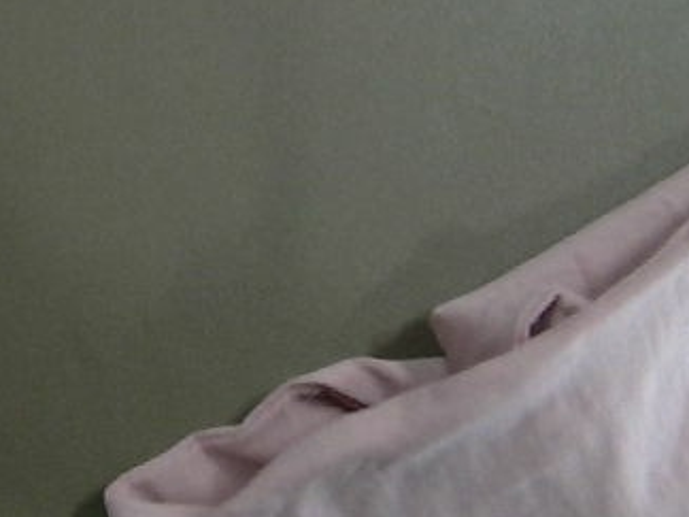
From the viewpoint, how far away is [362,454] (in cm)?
17.9

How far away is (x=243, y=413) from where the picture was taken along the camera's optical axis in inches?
7.59

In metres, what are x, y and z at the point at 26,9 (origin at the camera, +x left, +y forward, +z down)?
(0.062, 0.186, -0.049)

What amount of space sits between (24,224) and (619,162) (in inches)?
4.87

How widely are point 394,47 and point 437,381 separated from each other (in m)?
0.069

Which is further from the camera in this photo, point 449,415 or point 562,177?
point 562,177

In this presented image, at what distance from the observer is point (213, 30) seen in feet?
0.642

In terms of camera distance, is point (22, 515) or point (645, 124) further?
point (645, 124)

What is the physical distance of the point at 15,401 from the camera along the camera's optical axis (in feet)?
0.597

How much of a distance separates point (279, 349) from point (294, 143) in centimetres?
4.1

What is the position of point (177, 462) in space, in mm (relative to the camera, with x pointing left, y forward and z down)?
(32, 186, 39)

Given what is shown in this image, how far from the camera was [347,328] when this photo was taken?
19.9 centimetres

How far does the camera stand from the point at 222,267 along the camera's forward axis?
19.3cm

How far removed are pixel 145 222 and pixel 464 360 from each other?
0.068 metres

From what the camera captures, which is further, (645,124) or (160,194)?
(645,124)

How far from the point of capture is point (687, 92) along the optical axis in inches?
8.69

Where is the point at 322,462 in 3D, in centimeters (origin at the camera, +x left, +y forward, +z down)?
(0.4, 17.7, 3.6)

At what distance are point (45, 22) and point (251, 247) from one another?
60 millimetres

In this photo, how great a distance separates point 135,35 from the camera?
19.2cm

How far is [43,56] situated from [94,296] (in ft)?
0.158

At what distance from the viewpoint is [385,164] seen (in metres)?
0.203
